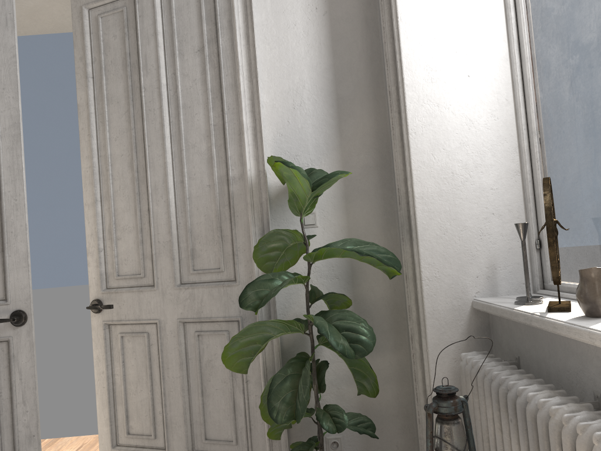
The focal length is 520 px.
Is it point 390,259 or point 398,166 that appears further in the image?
point 398,166

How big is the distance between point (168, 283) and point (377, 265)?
119cm

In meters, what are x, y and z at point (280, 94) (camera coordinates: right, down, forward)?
(-0.10, -0.66, 2.55)

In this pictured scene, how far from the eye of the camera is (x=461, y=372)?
6.56 feet

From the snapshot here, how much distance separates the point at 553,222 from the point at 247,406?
1636 mm

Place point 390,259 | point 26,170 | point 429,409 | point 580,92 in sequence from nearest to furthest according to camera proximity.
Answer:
point 429,409
point 580,92
point 390,259
point 26,170

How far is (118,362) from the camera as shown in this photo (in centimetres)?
285

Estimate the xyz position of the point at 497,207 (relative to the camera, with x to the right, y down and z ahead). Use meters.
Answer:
(0.82, -0.10, 2.17)

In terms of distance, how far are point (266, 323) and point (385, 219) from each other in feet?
2.59

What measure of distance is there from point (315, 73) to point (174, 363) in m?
1.63

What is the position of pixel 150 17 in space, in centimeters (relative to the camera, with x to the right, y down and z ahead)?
(-80, -112, 276)

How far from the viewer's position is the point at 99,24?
9.53ft

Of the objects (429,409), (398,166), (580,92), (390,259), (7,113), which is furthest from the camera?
(7,113)

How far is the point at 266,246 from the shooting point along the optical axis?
2351mm

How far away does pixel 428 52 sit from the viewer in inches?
86.3

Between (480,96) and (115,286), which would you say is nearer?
(480,96)

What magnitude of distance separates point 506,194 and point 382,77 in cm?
85

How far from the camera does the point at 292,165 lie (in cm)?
178

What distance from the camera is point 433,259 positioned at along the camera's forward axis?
7.08ft

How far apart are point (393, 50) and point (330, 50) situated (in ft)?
1.31

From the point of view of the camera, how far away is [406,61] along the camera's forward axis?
219cm

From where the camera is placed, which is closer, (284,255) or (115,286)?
(284,255)

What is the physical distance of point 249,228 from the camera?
2511mm
